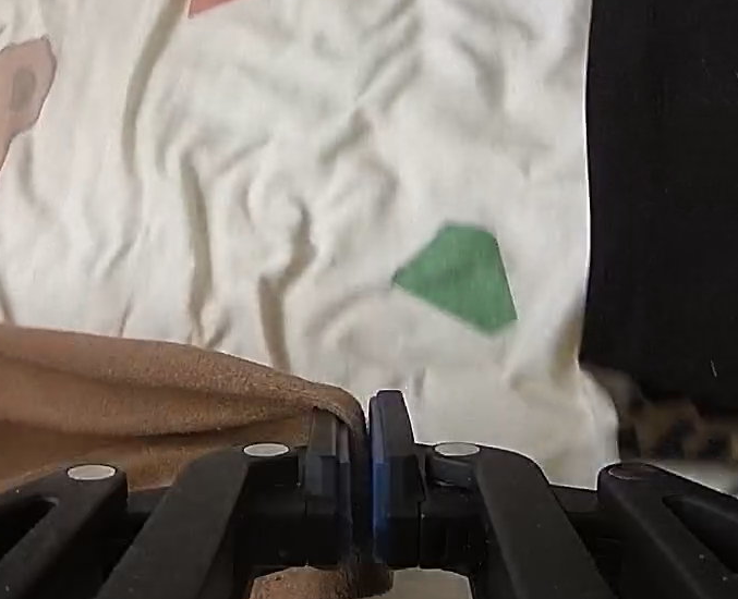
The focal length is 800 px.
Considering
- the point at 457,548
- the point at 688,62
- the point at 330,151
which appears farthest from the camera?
the point at 330,151

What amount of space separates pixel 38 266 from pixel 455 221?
222mm

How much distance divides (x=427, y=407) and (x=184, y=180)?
170 millimetres

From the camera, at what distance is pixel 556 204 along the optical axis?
0.331m

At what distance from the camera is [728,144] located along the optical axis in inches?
9.44

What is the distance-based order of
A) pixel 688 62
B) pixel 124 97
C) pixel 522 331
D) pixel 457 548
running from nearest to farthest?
pixel 457 548
pixel 688 62
pixel 522 331
pixel 124 97

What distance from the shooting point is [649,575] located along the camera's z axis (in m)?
0.075

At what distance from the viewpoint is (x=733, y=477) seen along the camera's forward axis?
10.45 inches

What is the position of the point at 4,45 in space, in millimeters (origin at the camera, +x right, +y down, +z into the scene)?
(-246, -167, 492)

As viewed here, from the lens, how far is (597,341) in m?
0.280

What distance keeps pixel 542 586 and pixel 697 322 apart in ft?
0.684

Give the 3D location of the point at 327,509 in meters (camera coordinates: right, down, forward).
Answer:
(-0.005, 0.026, 0.099)

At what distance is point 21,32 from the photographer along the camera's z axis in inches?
19.31

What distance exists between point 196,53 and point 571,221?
0.232 metres

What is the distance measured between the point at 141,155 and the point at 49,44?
0.441 ft

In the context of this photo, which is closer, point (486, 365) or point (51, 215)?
point (486, 365)

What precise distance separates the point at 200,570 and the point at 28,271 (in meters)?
0.381

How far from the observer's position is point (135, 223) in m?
0.400

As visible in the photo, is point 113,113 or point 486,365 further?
point 113,113

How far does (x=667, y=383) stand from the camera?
26.9 centimetres

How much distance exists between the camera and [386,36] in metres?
0.392

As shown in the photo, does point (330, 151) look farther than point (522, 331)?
Yes

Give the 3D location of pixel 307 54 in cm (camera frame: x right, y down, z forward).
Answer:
(-3.1, -12.5, 40.5)
